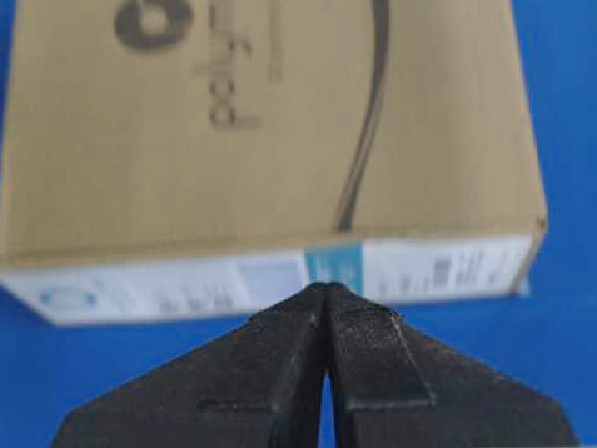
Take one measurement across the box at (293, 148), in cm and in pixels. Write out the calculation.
Physical size ≈ 19.6 cm
Edge pixels: (3, 148), (535, 148)
Apparent size = 535 − 3 = 532 px
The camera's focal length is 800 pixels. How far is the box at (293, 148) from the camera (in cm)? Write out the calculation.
Depth = focal length × physical size ÷ apparent size = 800 × 19.6 ÷ 532 = 29.5 cm
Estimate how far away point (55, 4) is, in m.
0.311
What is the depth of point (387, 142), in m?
0.292
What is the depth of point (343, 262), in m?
0.296
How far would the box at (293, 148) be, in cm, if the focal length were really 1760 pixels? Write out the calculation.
Depth = focal length × physical size ÷ apparent size = 1760 × 19.6 ÷ 532 = 64.8 cm
